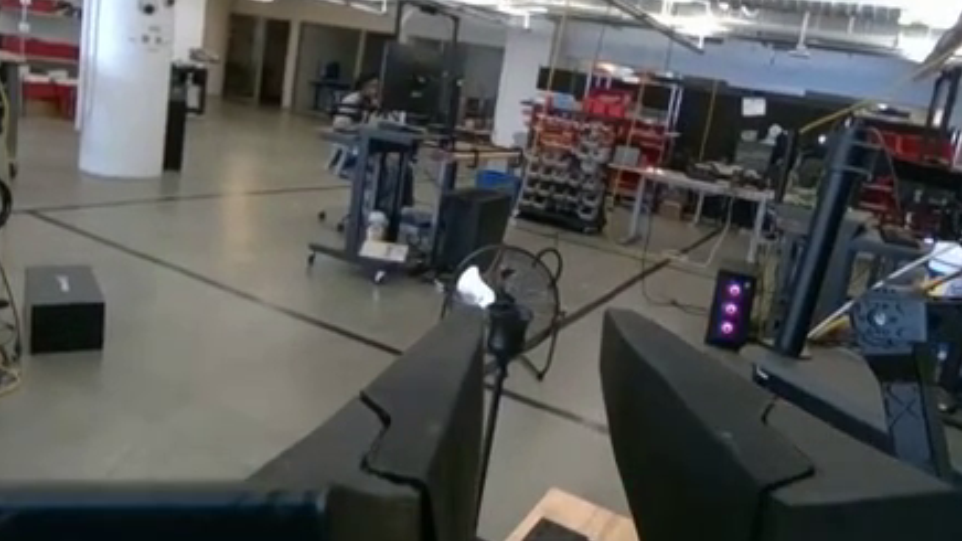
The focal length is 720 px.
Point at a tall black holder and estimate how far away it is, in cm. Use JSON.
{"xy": [850, 153], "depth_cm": 114.0}
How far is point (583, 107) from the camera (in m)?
5.546
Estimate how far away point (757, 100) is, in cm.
541.6
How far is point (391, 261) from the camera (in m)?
4.206
